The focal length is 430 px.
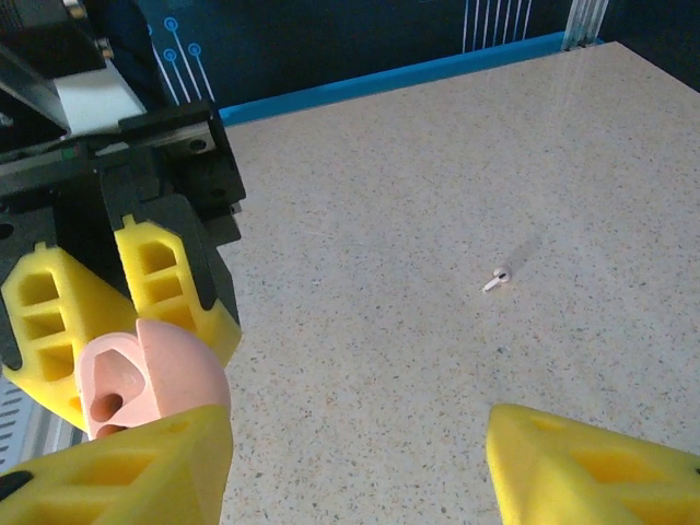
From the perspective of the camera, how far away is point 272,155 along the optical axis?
0.586 meters

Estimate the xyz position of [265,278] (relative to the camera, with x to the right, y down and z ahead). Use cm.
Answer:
(-9.0, 1.2, 44.8)

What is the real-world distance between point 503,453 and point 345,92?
702 mm

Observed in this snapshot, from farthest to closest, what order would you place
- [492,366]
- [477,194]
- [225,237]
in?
[477,194], [492,366], [225,237]

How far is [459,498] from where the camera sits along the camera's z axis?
29.9 centimetres

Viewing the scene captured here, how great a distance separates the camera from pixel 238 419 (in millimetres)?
353

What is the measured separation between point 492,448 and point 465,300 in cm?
32.3

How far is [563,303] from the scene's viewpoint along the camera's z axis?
0.391 metres

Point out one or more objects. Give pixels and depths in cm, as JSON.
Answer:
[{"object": "blue-edged wall", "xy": [416, 77], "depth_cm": 71.6}, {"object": "earbud", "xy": [498, 279], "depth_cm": 40.4}]

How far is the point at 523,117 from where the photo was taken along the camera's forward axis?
1.907ft

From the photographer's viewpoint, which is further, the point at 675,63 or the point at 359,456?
the point at 675,63

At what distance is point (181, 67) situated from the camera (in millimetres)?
647

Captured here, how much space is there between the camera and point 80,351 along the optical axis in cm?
12.1

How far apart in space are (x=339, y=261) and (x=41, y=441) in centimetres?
30.7

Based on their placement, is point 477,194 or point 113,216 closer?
point 113,216

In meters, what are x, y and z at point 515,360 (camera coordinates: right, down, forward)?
(0.139, 0.079, 0.361)

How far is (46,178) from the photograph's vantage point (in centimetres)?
13.7

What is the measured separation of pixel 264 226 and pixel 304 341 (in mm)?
165
